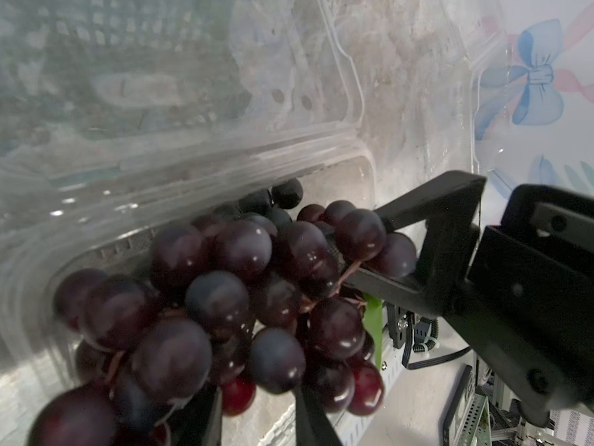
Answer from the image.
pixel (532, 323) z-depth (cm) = 11.6
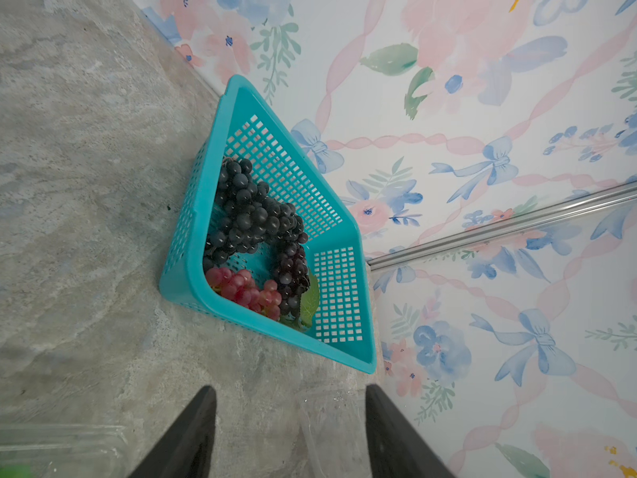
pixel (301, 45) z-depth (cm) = 41.3
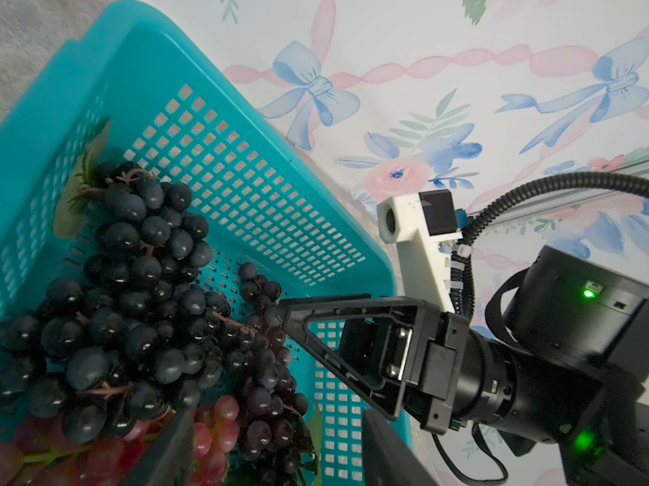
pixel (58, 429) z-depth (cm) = 13.9
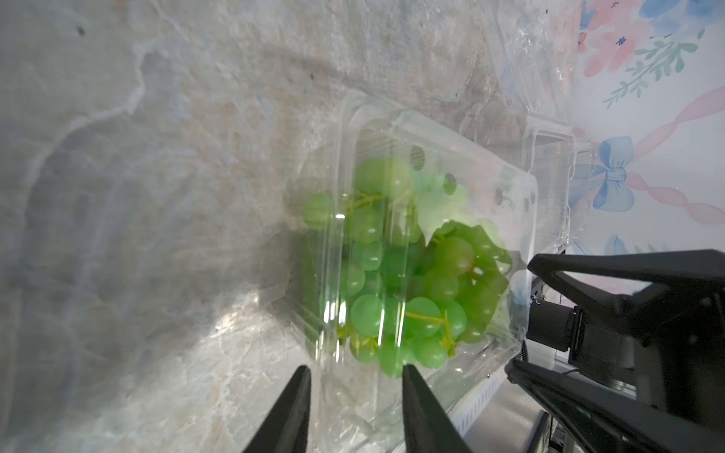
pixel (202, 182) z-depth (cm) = 10.9
